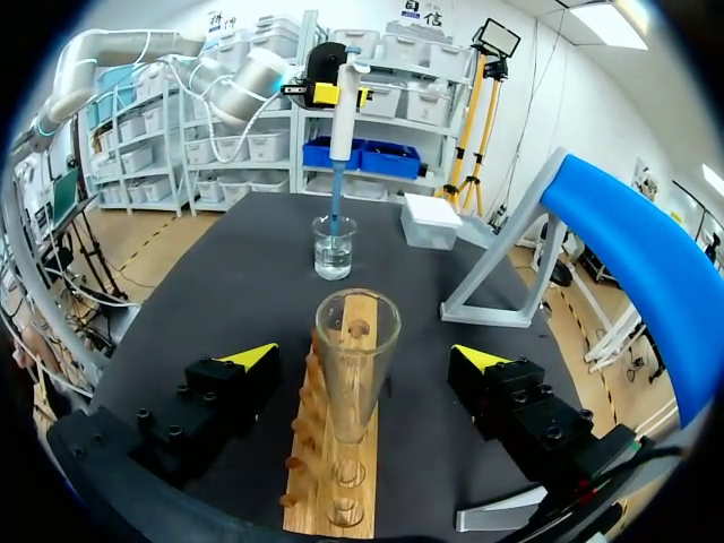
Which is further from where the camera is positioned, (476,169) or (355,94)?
(476,169)

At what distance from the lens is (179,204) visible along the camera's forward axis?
1867mm

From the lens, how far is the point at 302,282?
35.9 centimetres

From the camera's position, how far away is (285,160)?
172.0 cm

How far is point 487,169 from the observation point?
2.03 metres

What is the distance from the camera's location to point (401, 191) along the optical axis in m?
2.07

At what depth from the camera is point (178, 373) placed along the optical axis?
19.8cm

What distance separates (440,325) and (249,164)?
1904mm

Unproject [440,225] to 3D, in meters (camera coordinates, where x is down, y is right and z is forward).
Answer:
(-0.074, 0.142, 0.442)

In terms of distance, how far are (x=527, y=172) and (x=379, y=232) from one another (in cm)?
242.8

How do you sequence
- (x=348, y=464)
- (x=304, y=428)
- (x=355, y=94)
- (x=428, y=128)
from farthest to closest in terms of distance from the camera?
(x=428, y=128) → (x=355, y=94) → (x=304, y=428) → (x=348, y=464)

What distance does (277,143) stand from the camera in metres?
1.59

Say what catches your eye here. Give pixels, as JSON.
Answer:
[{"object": "wooden rack", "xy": [337, 498]}, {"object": "clear test tube", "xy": [354, 339]}]

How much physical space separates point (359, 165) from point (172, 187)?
1888 millimetres

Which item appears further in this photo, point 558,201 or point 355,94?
point 355,94

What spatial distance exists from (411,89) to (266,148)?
44.89 inches

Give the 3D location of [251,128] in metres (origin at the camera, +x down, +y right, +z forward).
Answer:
(-1.326, -1.127, 1.870)

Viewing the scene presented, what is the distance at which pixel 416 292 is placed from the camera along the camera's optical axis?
0.37m
